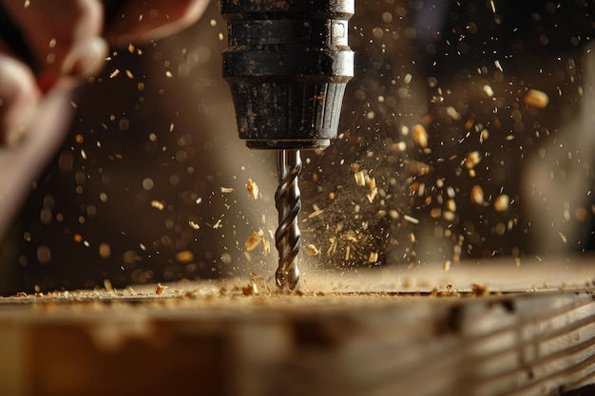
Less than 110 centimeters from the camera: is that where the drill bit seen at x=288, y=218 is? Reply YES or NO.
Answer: YES.
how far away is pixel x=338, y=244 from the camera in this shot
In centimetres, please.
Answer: Pixel x=338, y=244 sits about 68.0 centimeters away.
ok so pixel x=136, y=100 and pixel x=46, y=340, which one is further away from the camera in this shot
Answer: Pixel x=136, y=100 sits farther back.
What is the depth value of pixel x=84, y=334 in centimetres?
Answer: It's roughly 40.8 centimeters from the lens.
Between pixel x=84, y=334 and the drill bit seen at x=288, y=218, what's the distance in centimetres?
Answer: It's about 14.5 centimeters.
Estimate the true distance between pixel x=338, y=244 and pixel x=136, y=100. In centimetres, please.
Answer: Around 11.4 centimeters, point to point.
